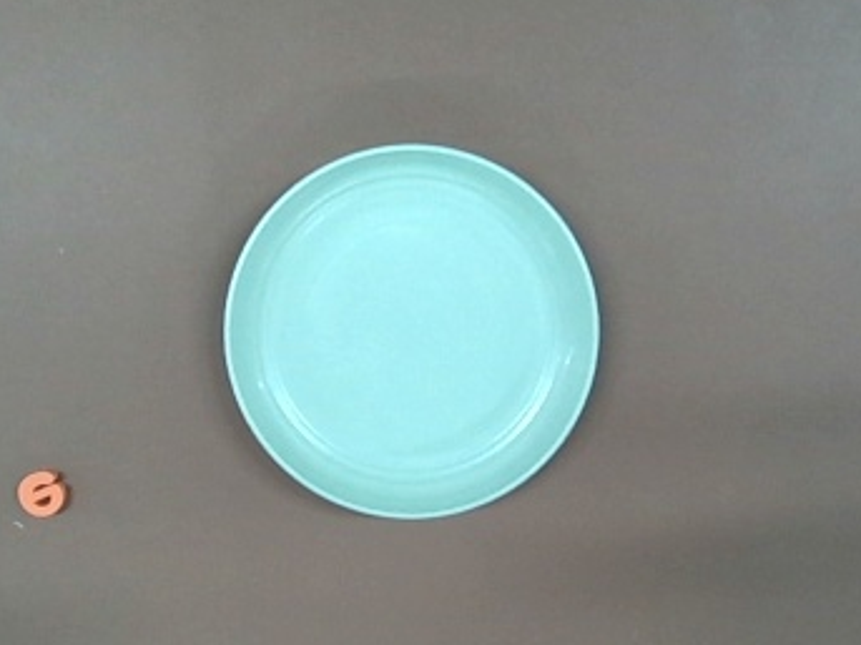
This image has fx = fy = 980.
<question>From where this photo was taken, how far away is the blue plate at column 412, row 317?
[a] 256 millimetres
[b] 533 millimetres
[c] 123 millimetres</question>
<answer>b</answer>
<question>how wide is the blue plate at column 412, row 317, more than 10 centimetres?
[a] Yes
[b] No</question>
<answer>a</answer>
